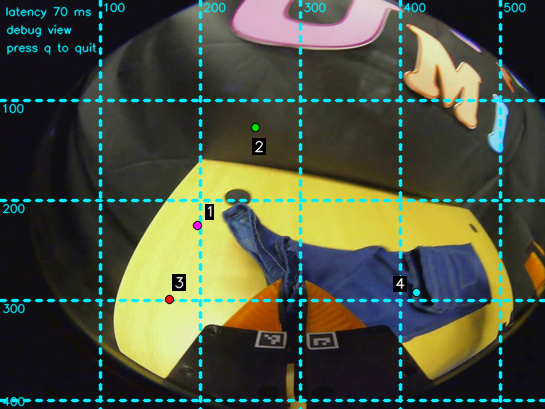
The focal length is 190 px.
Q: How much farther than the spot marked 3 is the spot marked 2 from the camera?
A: ~6.9 inches
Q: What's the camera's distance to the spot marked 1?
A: ~10.9 inches
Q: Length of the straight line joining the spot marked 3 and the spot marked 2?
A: ~14.5 inches
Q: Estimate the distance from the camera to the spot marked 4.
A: ~6.9 inches
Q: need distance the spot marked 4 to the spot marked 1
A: ~14.4 inches
